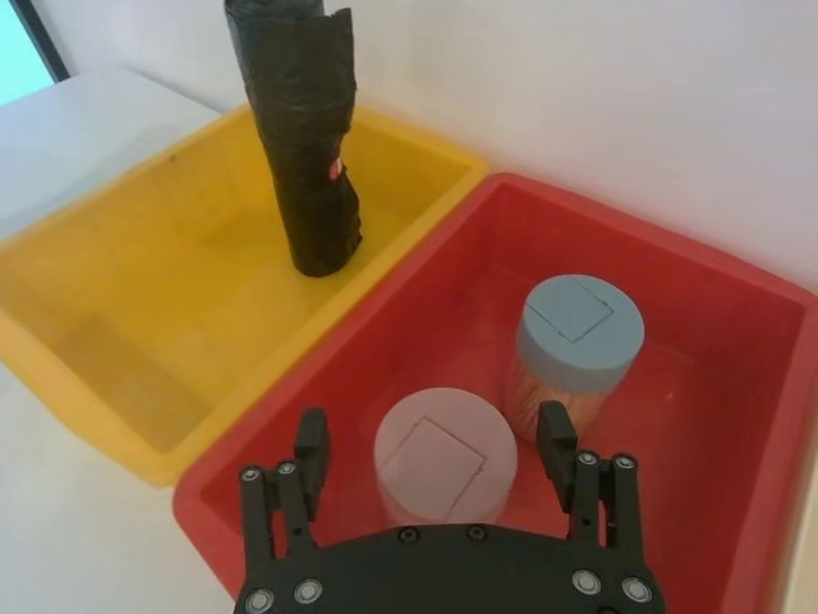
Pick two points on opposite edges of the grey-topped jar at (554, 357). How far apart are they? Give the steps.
Actual size ~ 4.5 cm
Opposite edges: (517, 348), (623, 374)
Size in pixels = sqrt((623 - 517)**2 + (374 - 348)**2) = 109 px
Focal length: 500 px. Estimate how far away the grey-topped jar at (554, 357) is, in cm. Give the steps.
Distance = focal length * actual size / size in pixels = 500 * 4.5 / 109 = 20.6 cm
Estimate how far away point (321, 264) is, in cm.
33.8
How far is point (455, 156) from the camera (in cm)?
32.8
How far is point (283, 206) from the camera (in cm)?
30.8
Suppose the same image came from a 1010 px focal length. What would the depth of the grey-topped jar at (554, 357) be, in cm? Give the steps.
Distance = focal length * actual size / size in pixels = 1010 * 4.5 / 109 = 41.7 cm
